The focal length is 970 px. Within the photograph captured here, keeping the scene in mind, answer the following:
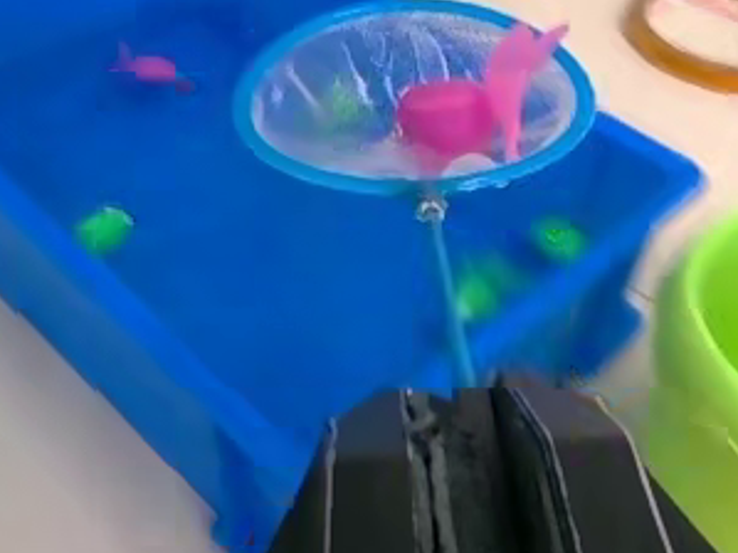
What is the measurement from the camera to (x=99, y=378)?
0.331 meters

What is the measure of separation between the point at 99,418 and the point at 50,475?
0.026 metres

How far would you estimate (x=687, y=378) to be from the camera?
25.2 centimetres

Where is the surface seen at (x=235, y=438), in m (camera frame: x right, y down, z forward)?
(-0.034, 0.042, 0.248)

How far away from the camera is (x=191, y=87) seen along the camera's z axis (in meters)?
0.460

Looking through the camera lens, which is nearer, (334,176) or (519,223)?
(334,176)

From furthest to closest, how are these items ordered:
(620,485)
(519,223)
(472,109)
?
1. (519,223)
2. (472,109)
3. (620,485)

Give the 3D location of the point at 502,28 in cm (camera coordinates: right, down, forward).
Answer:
(3.0, -5.6, 22.4)

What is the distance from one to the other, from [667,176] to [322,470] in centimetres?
27.5

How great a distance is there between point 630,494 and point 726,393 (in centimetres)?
18.8

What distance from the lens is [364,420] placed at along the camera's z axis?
0.079 metres

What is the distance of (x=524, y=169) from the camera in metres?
0.202

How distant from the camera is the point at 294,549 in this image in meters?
0.066

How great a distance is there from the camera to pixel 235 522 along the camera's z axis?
282 millimetres

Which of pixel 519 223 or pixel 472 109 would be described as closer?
pixel 472 109

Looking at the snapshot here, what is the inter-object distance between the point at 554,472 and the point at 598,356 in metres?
0.284

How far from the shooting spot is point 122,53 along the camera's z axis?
463mm
